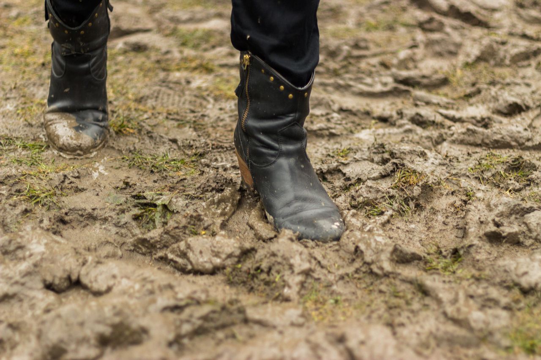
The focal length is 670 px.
Operator: Edge to edge, how wide is the muddy boot at pixel (281, 153), in centimeters? No need to be exact. Say it as you would aloud.
Robot: nine centimetres
Operator: Depth reading at the boot toe at pixel (315, 225), in centimeters? No need to be exact. Say it as you would aloud.
Robot: eighty-eight centimetres
Operator: Identify the larger of the muddy boot at pixel (281, 153) and the boot toe at pixel (315, 225).
Robot: the muddy boot
Operator: I want to know how far the muddy boot at pixel (281, 153) is from the camera. (in centimeters) No need to be exact. Say it as you would aloud.
Robot: ninety-three centimetres
Operator: Planning a pinch grasp: is the boot shaft at pixel (269, 112) narrower than the 16 centimetres finger gap?
Robot: yes
